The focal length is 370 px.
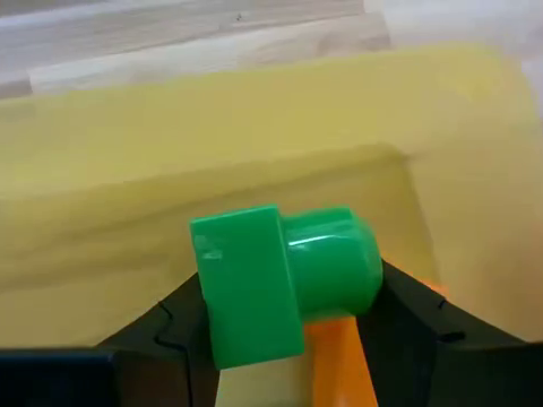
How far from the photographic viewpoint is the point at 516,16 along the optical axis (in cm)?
21.3

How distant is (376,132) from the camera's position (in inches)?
7.37

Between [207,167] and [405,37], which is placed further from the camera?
[405,37]

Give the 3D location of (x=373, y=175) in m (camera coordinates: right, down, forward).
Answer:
(0.050, -0.014, 0.182)

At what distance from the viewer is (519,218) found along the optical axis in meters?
0.19

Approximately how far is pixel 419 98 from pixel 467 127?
0.096 ft

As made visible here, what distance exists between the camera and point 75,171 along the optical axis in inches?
6.47

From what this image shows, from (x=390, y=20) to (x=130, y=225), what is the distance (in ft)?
0.57

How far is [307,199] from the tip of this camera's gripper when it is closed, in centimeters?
7.1

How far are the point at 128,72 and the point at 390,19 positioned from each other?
14.2 centimetres

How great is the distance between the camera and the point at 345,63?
193 mm

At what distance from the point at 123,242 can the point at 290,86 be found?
111 mm

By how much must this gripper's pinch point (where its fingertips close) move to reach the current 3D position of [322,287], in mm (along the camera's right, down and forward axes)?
(6, -2, -31)

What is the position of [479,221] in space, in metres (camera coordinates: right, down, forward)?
(0.102, 0.009, 0.185)

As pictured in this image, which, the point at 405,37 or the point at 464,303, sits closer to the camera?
the point at 464,303

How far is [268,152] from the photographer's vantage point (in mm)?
178

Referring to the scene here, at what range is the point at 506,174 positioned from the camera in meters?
0.19

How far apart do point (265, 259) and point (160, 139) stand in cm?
11.8

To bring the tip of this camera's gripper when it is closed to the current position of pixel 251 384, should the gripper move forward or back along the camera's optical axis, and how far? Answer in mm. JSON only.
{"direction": "forward", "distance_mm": 47}

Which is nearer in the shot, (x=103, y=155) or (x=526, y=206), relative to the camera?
(x=103, y=155)

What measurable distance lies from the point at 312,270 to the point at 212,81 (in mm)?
134

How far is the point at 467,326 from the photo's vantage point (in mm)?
66

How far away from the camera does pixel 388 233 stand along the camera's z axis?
178 millimetres

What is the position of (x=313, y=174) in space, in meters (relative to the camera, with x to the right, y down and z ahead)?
(0.020, -0.014, 0.179)

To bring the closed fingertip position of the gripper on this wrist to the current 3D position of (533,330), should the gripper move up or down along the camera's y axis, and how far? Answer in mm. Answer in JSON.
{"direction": "down", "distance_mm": 40}
